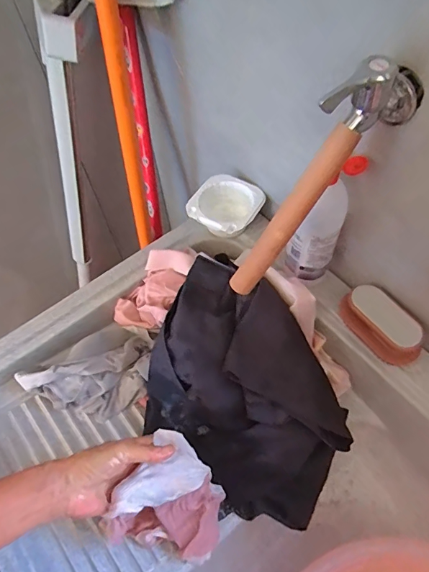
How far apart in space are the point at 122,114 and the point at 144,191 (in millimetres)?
175

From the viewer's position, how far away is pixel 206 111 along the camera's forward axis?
0.680 metres

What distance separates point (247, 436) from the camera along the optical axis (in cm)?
48.2

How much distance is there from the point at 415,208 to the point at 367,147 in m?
0.080

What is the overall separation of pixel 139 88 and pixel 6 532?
63.2 cm

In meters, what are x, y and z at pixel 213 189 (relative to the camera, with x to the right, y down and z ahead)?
(-0.002, -0.151, 0.644)

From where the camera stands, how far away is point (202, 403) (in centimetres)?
49.5

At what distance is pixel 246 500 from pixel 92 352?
0.277 meters

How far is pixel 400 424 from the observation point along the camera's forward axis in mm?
569

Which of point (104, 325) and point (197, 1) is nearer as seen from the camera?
point (197, 1)

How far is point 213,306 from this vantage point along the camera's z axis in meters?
0.532

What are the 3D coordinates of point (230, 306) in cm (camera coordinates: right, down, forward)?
(2.1, 2.8, 54.4)

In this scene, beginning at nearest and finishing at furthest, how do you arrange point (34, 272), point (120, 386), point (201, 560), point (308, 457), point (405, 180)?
point (405, 180)
point (201, 560)
point (308, 457)
point (120, 386)
point (34, 272)

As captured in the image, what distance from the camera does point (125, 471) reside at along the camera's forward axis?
429 mm

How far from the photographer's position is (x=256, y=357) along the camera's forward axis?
0.510 meters

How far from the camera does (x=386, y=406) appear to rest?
0.577 metres

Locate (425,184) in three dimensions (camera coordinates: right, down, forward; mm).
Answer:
(204, -98, 397)

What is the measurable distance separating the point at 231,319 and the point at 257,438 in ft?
0.487

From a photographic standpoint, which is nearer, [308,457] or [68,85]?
[308,457]

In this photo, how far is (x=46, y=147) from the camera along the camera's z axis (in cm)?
85.1

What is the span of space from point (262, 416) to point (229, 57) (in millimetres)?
501

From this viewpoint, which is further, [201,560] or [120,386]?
[120,386]

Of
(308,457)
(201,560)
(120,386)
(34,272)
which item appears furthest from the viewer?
(34,272)
